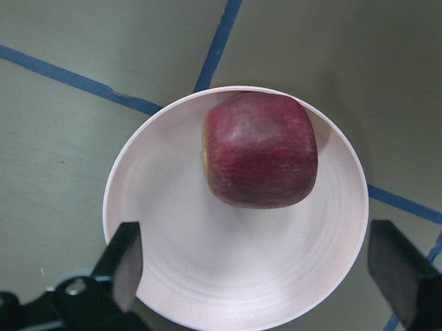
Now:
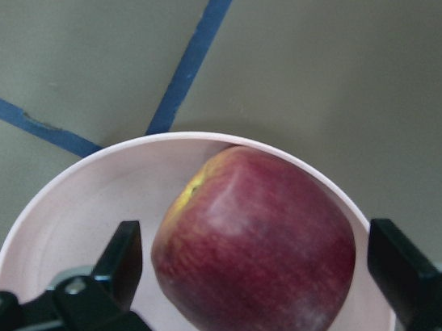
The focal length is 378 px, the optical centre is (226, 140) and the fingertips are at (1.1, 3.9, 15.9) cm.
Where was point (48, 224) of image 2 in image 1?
[134, 161]
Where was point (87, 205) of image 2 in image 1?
[156, 147]
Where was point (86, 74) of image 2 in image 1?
[149, 58]
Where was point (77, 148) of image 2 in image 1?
[147, 109]
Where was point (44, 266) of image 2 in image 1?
[131, 191]
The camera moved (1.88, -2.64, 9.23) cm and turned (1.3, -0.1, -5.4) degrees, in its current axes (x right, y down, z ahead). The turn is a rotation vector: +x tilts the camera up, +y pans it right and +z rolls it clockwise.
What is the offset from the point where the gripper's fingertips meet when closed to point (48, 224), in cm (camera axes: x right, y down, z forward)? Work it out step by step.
Same point in image 1: (134, 161)
Lens distortion: small
Corrected for the turn = (134, 161) rotated by (-1.3, 0.1, 5.4) degrees = (133, 161)
Disparity in x = 133 - 48 = 85 px
Pixels from centre = 133 - 226 = -93 px
Depth = (focal length * move right - pixels from centre * move ahead) / disparity = (378 * 1.88 - (-93) * 9.23) / 85 = (710.64 - (-858.39)) / 85 = 1569.03 / 85 = 18.5 cm
Right of the camera = (x - centre x) * depth / focal length = (48 - 226) * 18.5 / 378 = -8.7 cm
Down from the camera = (y - centre y) * depth / focal length = (224 - 140) * 18.5 / 378 = 4.1 cm
Offset = (right, down, depth) - fingertips = (-8.7, 4.1, 18.5) - (1.1, 3.9, 15.9) = (-9.8, 0.2, 2.6) cm
Is that point where the fingertips would close? no
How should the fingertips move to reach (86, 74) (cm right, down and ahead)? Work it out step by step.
Same point in image 1: (149, 58)
Lens distortion: small
Corrected for the turn = (149, 58) rotated by (-1.3, 0.1, 5.4) degrees = (158, 60)
Disparity in x = 158 - 86 = 72 px
Pixels from centre = 158 - 226 = -68 px
Depth = (focal length * move right - pixels from centre * move ahead) / disparity = (378 * 1.88 - (-68) * 9.23) / 72 = (710.64 - (-627.64)) / 72 = 1338.28 / 72 = 18.6 cm
Right of the camera = (x - centre x) * depth / focal length = (86 - 226) * 18.6 / 378 = -6.9 cm
Down from the camera = (y - centre y) * depth / focal length = (74 - 140) * 18.6 / 378 = -3.2 cm
Offset = (right, down, depth) - fingertips = (-6.9, -3.2, 18.6) - (1.1, 3.9, 15.9) = (-8.0, -7.1, 2.7) cm
Is that point where the fingertips would close? no
